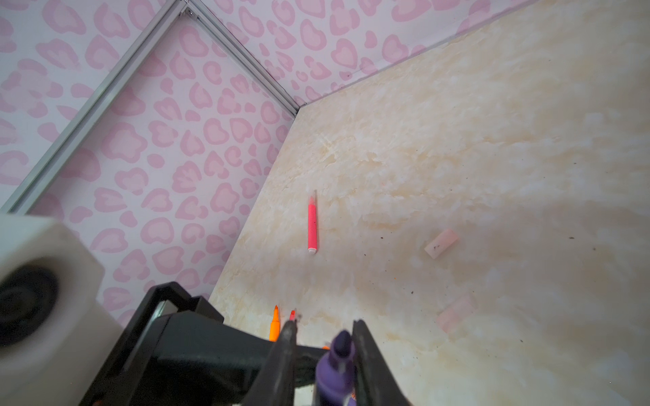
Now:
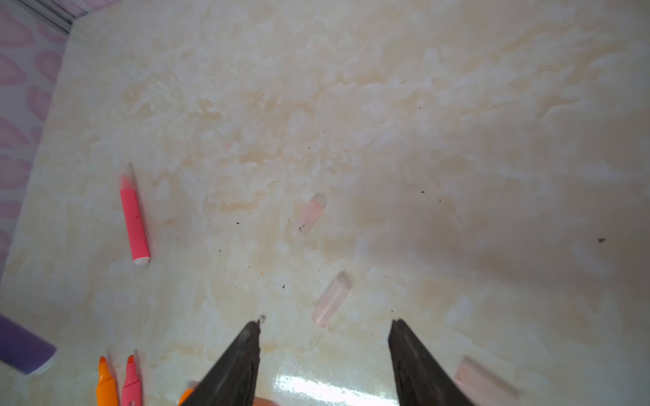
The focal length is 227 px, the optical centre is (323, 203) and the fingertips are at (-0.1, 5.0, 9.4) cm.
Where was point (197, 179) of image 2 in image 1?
[357, 204]
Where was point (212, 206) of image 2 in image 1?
[364, 223]
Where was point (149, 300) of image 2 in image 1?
[310, 278]
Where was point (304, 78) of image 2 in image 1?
[454, 138]
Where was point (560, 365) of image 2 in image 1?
out of view
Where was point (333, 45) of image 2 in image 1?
[484, 114]
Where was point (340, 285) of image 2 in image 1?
[466, 303]
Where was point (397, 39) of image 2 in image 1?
[554, 106]
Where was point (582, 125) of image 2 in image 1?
out of view
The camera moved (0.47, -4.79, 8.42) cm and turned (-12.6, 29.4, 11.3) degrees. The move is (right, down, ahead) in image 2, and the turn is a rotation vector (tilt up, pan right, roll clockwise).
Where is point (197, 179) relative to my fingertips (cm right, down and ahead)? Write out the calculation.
Same point in image 1: (357, 204)
Lens distortion: small
Corrected for the turn = (357, 204) rotated by (12.6, -29.4, -11.3) degrees = (230, 156)
Shift in x = 230 − 197 = 33 px
Pixels from centre = 230 − 323 = -93 px
Depth = (focal length × move right − pixels from centre × move ahead) ÷ shift = (227 × 0.47 − (-93) × 8.42) ÷ 33 = (106.69 − (-783.06)) ÷ 33 = 889.75 ÷ 33 = 27.0 cm
Right of the camera ≈ -14.9 cm
Down from the camera ≈ -2.7 cm
From the fingertips = (right, down, depth) − fingertips = (-14.9, -2.7, 27.0) − (-0.1, 5.0, 9.4) = (-14.8, -7.7, 17.6) cm
Between the fingers? no
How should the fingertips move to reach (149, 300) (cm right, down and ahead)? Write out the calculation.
Same point in image 1: (310, 278)
Lens distortion: small
Corrected for the turn = (310, 278) rotated by (12.6, -29.4, -11.3) degrees = (195, 246)
Shift in y = 246 − 300 = -54 px
Pixels from centre = 246 − 203 = 43 px
Depth = (focal length × move down − pixels from centre × move ahead) ÷ shift = (227 × (-4.79) − 43 × 8.42) ÷ (-54) = (-1087.33 − 362.06) ÷ (-54) = -1449.39 ÷ (-54) = 26.8 cm
Right of the camera ≈ -20.5 cm
Down from the camera ≈ 10.8 cm
From the fingertips = (right, down, depth) − fingertips = (-20.5, 10.8, 26.8) − (-0.1, 5.0, 9.4) = (-20.4, 5.8, 17.4) cm
Between the fingers? no
